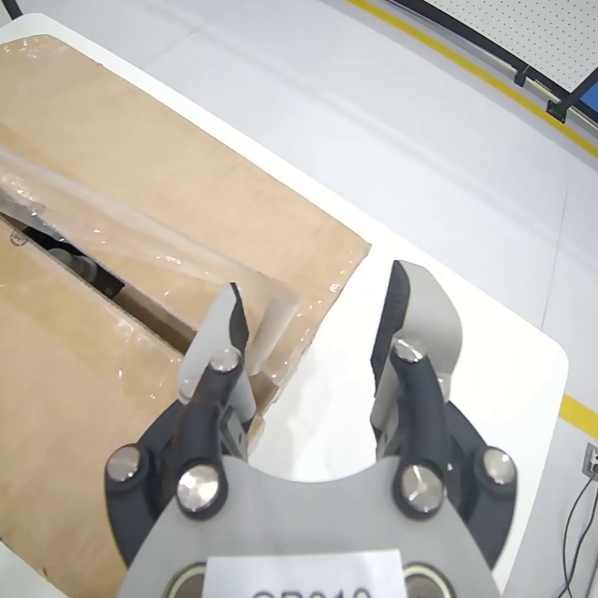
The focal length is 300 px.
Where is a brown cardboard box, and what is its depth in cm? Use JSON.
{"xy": [48, 378], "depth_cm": 13.4}
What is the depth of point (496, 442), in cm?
34.1
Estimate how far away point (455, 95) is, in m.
1.627
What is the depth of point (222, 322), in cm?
9.9
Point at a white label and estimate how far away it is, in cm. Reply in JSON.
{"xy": [373, 574], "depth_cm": 4.6}
